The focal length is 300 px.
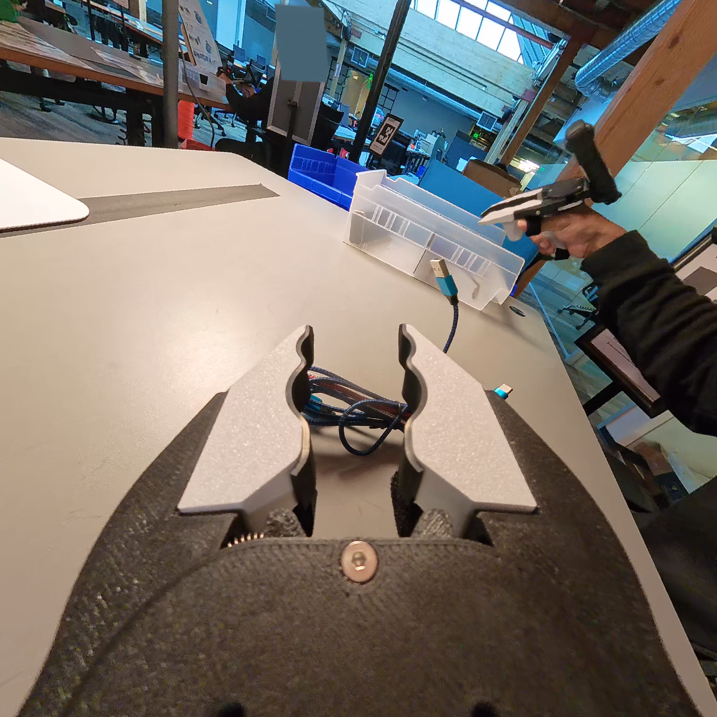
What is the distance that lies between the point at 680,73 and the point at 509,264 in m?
1.526

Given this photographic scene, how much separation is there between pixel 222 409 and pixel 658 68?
6.361 ft

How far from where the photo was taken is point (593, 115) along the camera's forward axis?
4581 mm

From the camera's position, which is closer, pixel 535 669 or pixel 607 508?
pixel 535 669

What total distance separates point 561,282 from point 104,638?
5859 millimetres

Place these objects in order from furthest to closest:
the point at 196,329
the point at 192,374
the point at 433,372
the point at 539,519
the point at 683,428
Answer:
the point at 683,428, the point at 196,329, the point at 192,374, the point at 433,372, the point at 539,519

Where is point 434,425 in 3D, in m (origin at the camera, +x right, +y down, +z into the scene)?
(0.020, 0.018, 0.081)

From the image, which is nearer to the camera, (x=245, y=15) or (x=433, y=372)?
(x=433, y=372)

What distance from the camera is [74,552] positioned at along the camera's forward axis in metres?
0.122

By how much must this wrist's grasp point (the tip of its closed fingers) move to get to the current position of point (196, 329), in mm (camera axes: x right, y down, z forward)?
(-127, -7, 84)

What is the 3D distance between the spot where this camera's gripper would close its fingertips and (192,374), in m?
0.128

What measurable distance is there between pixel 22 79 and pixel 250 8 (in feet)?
20.145

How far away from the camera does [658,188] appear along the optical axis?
3020mm

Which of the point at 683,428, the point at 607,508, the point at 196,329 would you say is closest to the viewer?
the point at 196,329

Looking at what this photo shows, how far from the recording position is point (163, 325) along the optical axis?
227mm

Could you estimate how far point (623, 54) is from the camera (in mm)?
3399

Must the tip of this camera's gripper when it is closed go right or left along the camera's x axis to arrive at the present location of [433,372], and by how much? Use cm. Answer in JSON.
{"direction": "right", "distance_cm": 2.5}

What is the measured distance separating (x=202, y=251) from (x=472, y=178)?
3.099 ft

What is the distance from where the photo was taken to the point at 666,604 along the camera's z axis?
0.697 ft

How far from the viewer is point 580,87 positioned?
180.49 inches

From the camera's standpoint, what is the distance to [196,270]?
29.3cm

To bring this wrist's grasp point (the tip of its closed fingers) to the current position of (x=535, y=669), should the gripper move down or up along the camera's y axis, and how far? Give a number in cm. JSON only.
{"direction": "down", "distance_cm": 5.7}

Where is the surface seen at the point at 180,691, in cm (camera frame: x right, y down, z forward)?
(-2.3, 4.2, 3.8)

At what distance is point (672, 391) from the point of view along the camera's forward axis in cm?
43.7

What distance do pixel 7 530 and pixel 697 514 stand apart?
0.458m

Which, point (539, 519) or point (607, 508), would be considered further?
point (607, 508)

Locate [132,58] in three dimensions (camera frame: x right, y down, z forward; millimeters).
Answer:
(-1365, -1810, 1813)
